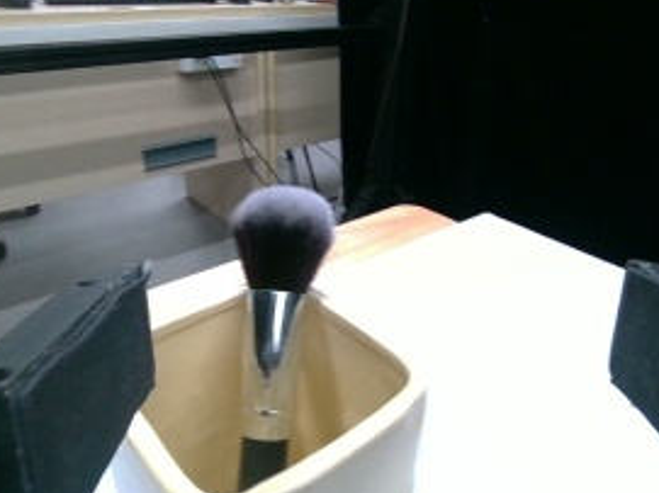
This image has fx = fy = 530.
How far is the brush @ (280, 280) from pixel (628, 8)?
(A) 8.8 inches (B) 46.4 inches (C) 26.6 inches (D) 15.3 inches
B
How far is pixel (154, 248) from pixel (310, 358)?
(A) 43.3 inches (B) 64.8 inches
B
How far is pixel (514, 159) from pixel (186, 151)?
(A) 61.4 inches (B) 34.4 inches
B
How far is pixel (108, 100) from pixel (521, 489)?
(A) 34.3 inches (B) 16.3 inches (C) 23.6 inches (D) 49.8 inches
D
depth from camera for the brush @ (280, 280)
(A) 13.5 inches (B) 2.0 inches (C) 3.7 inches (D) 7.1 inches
D
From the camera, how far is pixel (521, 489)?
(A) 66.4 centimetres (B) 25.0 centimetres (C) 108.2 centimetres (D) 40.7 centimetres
B
